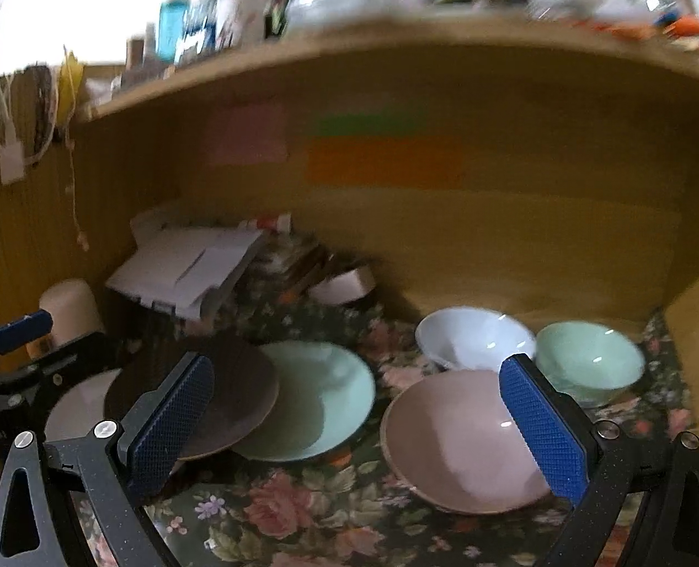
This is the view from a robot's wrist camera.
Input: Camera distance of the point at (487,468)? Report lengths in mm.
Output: 253 millimetres.
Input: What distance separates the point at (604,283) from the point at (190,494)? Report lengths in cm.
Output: 52.6 centimetres.
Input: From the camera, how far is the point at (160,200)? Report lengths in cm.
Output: 49.9 centimetres.
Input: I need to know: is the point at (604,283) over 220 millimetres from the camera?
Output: Yep.
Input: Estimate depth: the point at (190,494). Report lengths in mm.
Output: 235 millimetres.
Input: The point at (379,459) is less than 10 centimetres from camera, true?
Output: Nope.
